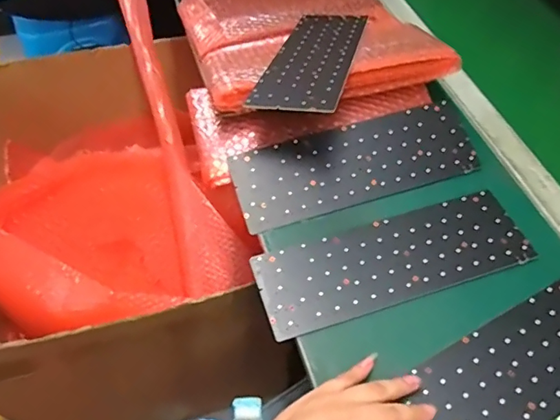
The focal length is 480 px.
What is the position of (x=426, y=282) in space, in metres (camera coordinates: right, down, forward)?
(0.145, 0.072, 0.474)

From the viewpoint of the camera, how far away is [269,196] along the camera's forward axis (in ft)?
1.73

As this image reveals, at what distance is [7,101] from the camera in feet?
3.10

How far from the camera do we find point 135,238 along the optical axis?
0.88 metres

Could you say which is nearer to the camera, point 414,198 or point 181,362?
point 414,198

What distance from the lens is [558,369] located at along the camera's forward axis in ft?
1.39

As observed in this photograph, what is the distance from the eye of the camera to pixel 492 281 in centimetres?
47.5

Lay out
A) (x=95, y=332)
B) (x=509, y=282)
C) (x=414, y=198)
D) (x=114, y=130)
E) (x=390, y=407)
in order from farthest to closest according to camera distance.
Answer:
1. (x=114, y=130)
2. (x=95, y=332)
3. (x=414, y=198)
4. (x=509, y=282)
5. (x=390, y=407)

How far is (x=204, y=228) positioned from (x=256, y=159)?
0.26 metres

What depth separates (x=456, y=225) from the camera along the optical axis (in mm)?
514

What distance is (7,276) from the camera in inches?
29.94

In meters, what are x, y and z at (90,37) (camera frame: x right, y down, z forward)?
(-0.494, -0.451, 1.266)

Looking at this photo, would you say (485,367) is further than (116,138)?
No

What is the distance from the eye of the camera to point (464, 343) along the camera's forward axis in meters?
0.44

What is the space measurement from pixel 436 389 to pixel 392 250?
14.2 cm

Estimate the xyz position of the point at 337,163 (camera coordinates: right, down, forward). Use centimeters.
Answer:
(6.5, -5.3, 54.5)

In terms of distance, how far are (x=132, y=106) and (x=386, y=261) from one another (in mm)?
800

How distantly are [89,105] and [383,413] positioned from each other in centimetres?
92.7

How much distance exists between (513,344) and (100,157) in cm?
81.7

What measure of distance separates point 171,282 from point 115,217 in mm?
164

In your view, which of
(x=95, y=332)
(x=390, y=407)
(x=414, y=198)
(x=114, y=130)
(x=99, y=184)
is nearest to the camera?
(x=390, y=407)

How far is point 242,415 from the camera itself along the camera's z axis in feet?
1.15

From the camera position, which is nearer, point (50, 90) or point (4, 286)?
point (4, 286)
